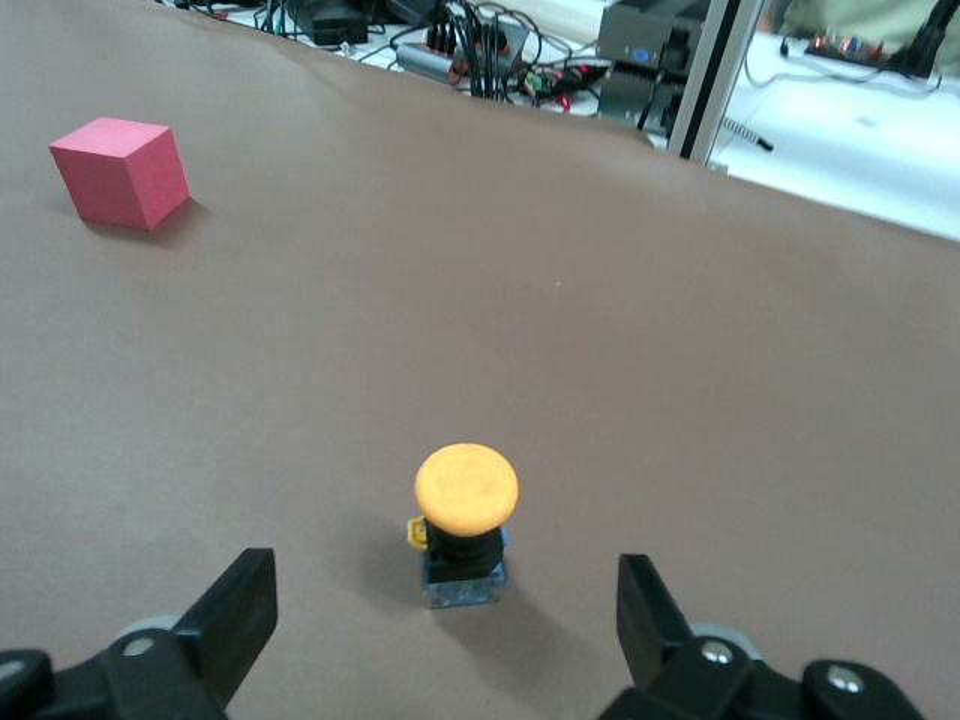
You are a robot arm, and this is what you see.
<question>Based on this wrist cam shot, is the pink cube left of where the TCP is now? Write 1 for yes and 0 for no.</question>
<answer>1</answer>
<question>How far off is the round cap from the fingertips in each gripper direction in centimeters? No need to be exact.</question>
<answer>right by 0, up by 1, forward by 5</answer>
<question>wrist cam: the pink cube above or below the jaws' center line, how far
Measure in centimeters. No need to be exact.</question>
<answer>up by 18</answer>
